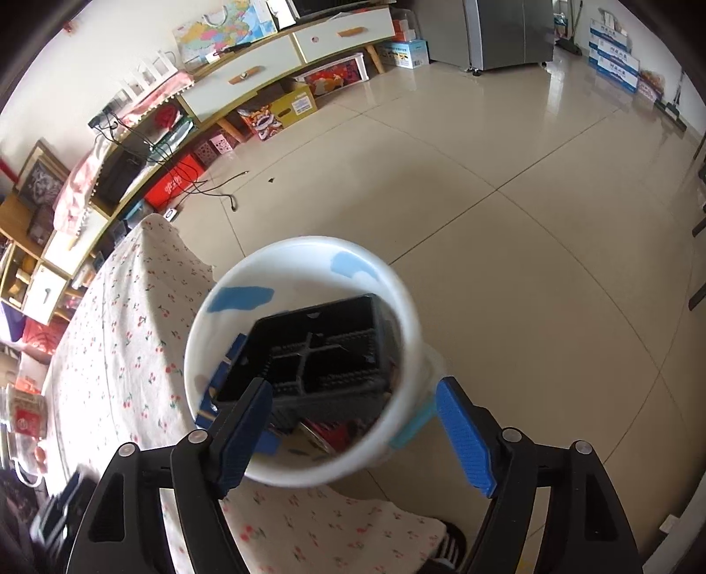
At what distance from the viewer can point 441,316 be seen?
475 mm

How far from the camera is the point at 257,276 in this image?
0.234 m

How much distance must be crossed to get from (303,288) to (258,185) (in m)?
0.678

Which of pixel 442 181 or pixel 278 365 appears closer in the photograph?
pixel 278 365

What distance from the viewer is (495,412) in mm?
393

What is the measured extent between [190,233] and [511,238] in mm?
941

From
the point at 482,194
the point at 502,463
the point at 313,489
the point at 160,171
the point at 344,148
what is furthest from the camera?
the point at 160,171

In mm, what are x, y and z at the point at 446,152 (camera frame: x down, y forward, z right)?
(-436, 630, 254)

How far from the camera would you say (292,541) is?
0.482ft

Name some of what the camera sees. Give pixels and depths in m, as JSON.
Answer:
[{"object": "black plastic food tray", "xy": [318, 349], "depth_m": 0.193}, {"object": "white basin", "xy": [411, 336], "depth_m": 0.164}]

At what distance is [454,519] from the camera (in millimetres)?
337

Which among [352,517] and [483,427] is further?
[352,517]

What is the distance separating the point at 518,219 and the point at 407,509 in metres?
0.623

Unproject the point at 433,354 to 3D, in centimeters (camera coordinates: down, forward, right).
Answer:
(5.6, 33.5, 10.1)

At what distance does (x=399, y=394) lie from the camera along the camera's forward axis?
15.2cm

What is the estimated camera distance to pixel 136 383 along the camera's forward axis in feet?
0.652

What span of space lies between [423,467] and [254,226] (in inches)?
27.42

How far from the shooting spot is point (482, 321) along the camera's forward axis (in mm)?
453
